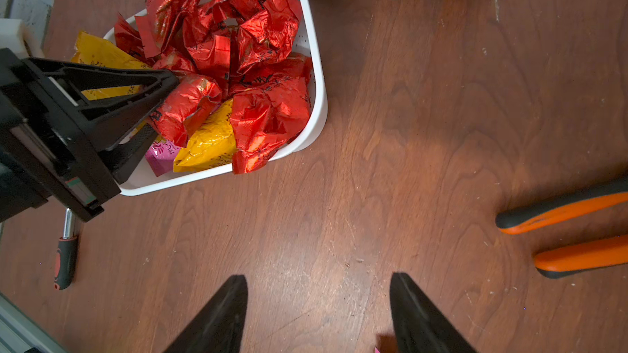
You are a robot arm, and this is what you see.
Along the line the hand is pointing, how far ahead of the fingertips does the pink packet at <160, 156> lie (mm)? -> 168
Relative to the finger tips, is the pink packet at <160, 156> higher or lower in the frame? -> higher
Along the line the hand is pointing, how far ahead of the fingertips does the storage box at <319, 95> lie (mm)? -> 111
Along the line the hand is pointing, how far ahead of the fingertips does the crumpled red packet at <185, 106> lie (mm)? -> 116
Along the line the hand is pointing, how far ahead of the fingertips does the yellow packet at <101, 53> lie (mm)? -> 157
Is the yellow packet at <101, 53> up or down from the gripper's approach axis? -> up
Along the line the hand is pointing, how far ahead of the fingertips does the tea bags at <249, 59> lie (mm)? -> 153
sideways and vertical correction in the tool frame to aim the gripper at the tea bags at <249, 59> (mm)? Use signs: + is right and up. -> [-63, 67]
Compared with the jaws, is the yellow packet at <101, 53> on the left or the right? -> left
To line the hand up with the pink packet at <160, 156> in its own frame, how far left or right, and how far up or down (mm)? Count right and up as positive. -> [-180, -28]
